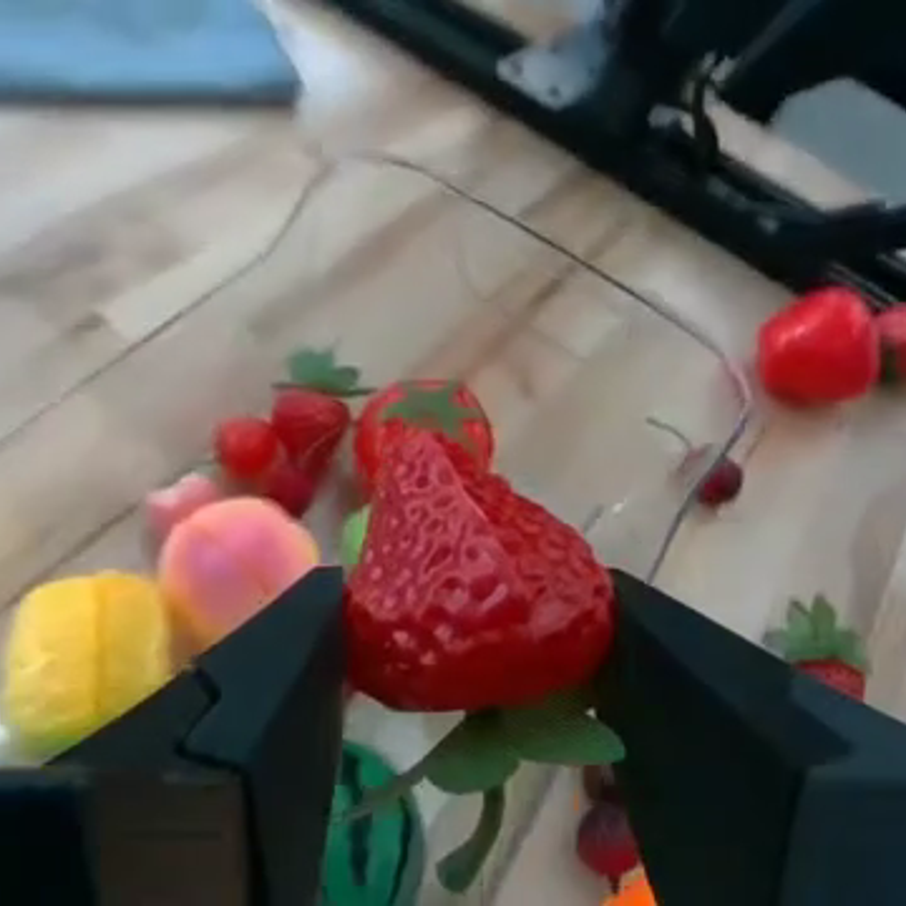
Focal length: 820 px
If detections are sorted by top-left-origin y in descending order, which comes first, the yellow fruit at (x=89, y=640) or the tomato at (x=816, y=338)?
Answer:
the yellow fruit
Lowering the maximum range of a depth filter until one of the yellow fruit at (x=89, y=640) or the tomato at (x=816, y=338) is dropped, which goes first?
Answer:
the tomato
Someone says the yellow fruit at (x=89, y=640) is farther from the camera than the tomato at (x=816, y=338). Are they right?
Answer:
no
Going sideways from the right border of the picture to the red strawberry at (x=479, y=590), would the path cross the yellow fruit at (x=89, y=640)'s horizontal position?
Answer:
no
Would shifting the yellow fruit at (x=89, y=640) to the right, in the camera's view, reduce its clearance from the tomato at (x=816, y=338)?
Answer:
yes
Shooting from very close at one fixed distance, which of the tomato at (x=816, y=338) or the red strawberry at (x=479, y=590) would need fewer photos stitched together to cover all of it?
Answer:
the red strawberry
